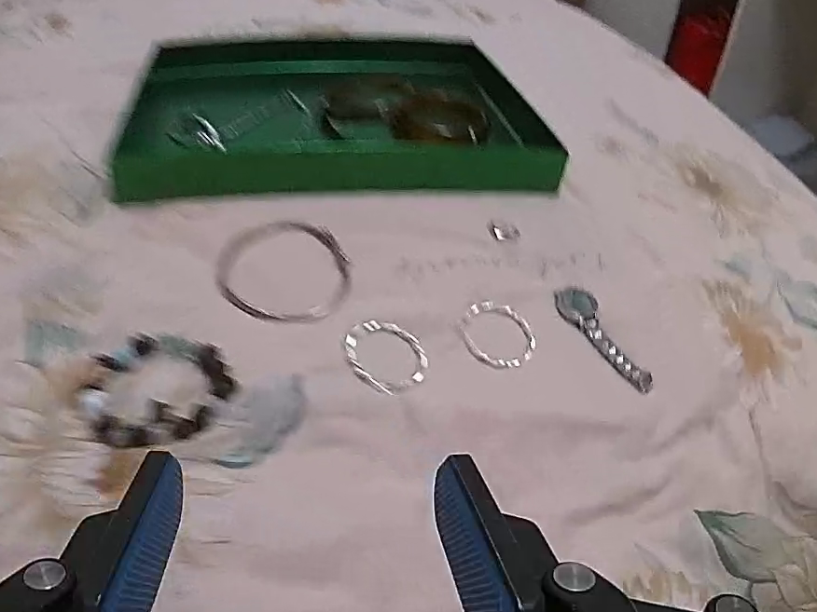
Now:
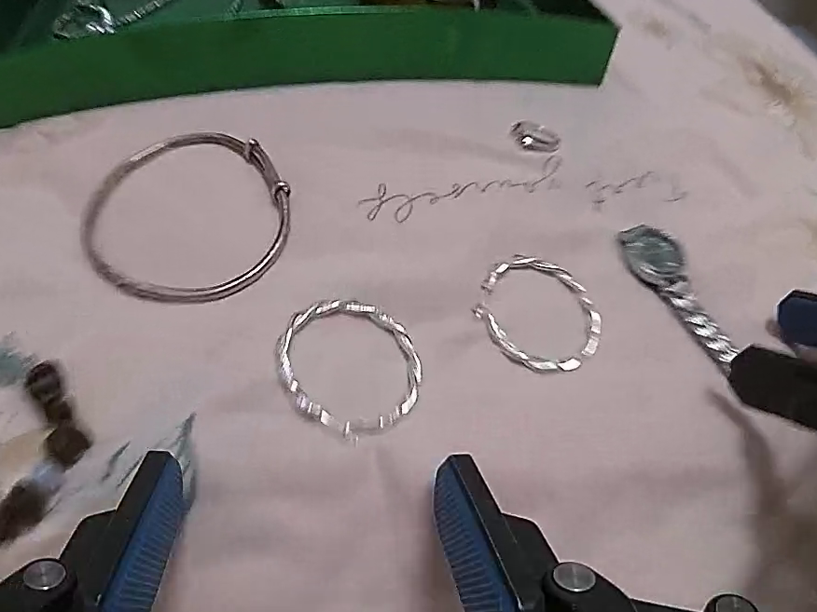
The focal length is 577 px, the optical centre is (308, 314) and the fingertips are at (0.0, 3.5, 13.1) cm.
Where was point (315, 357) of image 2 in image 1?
[365, 349]
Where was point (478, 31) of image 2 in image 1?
[472, 161]
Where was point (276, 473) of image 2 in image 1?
[344, 405]
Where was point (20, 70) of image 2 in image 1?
[166, 167]
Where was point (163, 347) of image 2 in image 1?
[274, 342]
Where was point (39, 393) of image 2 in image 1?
[207, 361]
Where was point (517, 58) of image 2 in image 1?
[498, 177]
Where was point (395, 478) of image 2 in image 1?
[411, 412]
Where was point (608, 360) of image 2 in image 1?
[538, 364]
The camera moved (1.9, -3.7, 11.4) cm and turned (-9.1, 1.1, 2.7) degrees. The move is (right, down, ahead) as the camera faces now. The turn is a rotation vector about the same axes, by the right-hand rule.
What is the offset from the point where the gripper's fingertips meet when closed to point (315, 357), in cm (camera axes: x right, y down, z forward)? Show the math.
In image 1: (365, 349)
Lens distortion: small
With the camera's turn undone = (365, 349) rotated by (9.1, -1.1, -2.7) degrees = (353, 255)
Parallax in y = 255 - 357 = -102 px
Pixels from centre = 255 - 314 = -59 px
Depth = (focal length * move down - pixels from centre * move ahead) / parallax = (577 * (-3.7) - (-59) * 11.4) / (-102) = (-2134.9 - (-672.6)) / (-102) = -1462.3 / (-102) = 14.3 cm
Right of the camera = (x - centre x) * depth / focal length = (315 - 308) * 14.3 / 577 = 0.2 cm
Down from the camera = (y - centre y) * depth / focal length = (357 - 314) * 14.3 / 577 = 1.1 cm
From the fingertips = (right, down, depth) - fingertips = (0.2, 1.1, 14.3) - (0.0, 3.5, 13.1) = (0.2, -2.4, 1.2) cm
Is that point where the fingertips would close? no
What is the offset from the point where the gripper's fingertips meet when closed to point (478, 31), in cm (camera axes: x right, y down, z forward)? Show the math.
In image 1: (472, 161)
Lens distortion: too large to triangulate
Depth by eye ≈ 21.0 cm
Right of the camera ≈ 7.0 cm
Down from the camera ≈ -11.7 cm
From the fingertips = (right, down, depth) - fingertips = (7.0, -11.7, 21.0) - (0.0, 3.5, 13.1) = (7.0, -15.2, 7.9) cm
Is that point where the fingertips would close? no
